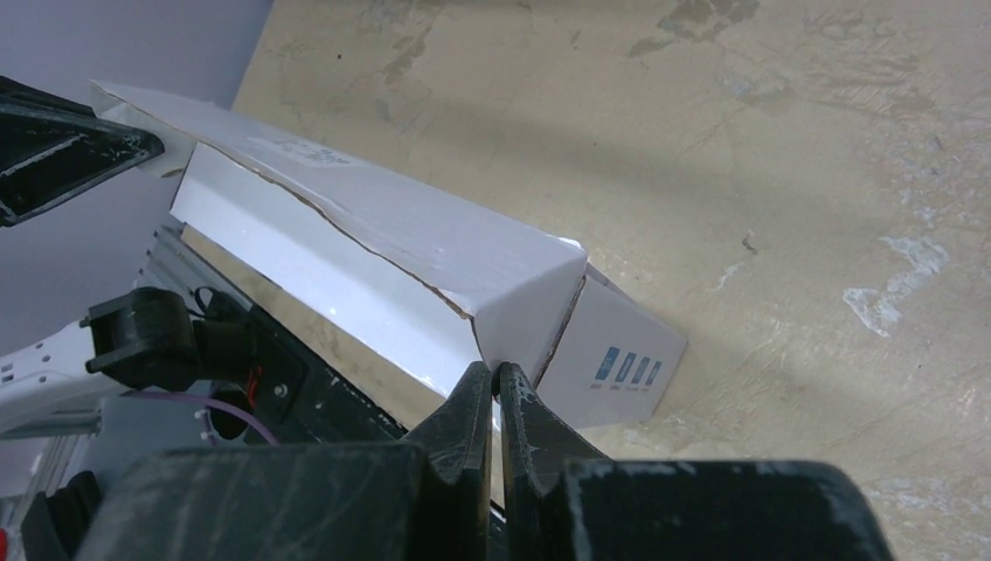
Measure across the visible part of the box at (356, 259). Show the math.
Real size ≈ 30.9 cm
Endpoints: (179, 190), (668, 381)
Size in the image = √((668 − 179)² + (381 − 190)²) = 525 px
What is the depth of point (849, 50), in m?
0.319
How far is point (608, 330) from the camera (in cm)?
20.9
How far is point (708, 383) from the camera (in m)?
0.333
